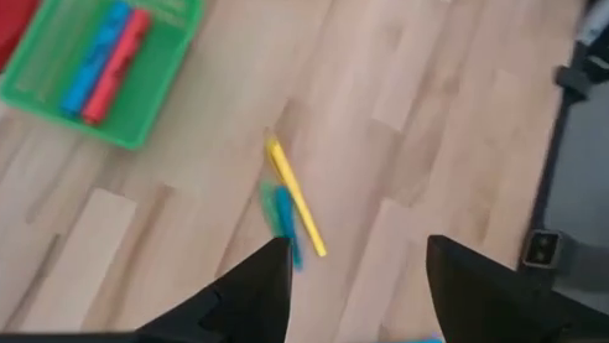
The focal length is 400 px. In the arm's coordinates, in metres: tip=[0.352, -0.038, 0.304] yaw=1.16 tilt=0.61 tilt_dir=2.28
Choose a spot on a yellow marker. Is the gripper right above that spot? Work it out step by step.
Yellow marker: pixel (277, 157)
Going straight down, the gripper lands at: (248, 264)
Error right in the image: about 0.026 m
Error up in the image: about 0.108 m
Image right, in the arm's axes = (cos(yaw), sin(yaw)) = (cos(1.16), sin(1.16)) = (0.399, 0.917)
Image up, in the arm's axes = (-sin(yaw), cos(yaw)) = (-0.917, 0.399)
Move = error right * image right + error up * image up = 0.026 * (0.399, 0.917) + 0.108 * (-0.917, 0.399) = (-0.089, 0.067) m
Goal = tip + move = (0.352, -0.038) + (-0.089, 0.067) = (0.263, 0.029) m
Distance to move = sqrt((-0.089)^2 + 0.067^2) = 0.111 m
Lined up (within 0.02 m)? 0.111 >= 0.02, so no
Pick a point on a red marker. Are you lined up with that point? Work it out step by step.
Red marker: pixel (129, 45)
Going straight down, the gripper lands at: (248, 264)
Error right in the image: about -0.122 m
Error up in the image: about 0.204 m
Image right, in the arm's axes = (cos(yaw), sin(yaw)) = (cos(1.16), sin(1.16)) = (0.399, 0.917)
Image up, in the arm's axes = (-sin(yaw), cos(yaw)) = (-0.917, 0.399)
Move = error right * image right + error up * image up = -0.122 * (0.399, 0.917) + 0.204 * (-0.917, 0.399) = (-0.236, -0.030) m
Goal = tip + move = (0.352, -0.038) + (-0.236, -0.030) = (0.116, -0.068) m
Distance to move = sqrt((-0.236)^2 + (-0.030)^2) = 0.238 m
Lined up (within 0.02 m)? 0.238 >= 0.02, so no
